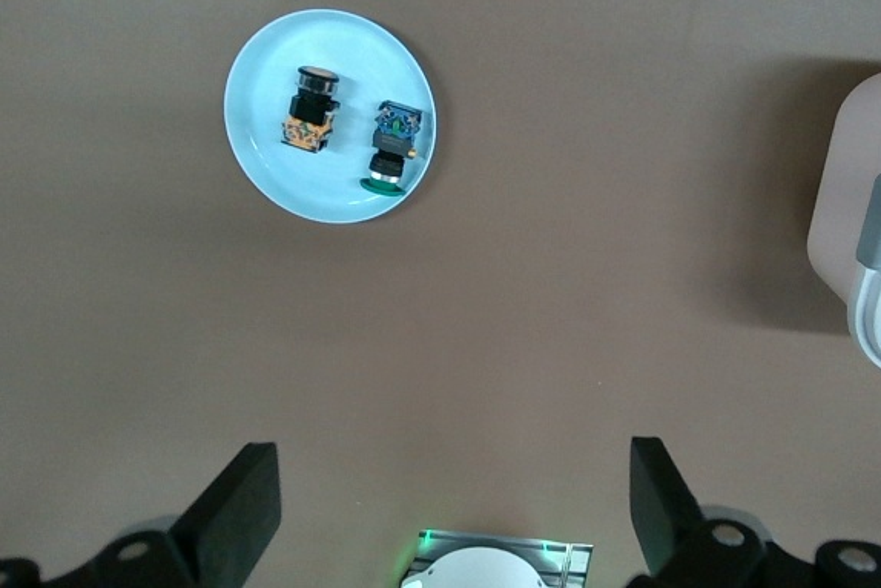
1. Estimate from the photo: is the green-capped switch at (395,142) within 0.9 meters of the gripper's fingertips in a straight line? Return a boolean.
True
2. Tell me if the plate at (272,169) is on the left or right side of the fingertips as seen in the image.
Left
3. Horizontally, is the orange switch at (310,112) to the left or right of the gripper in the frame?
Left
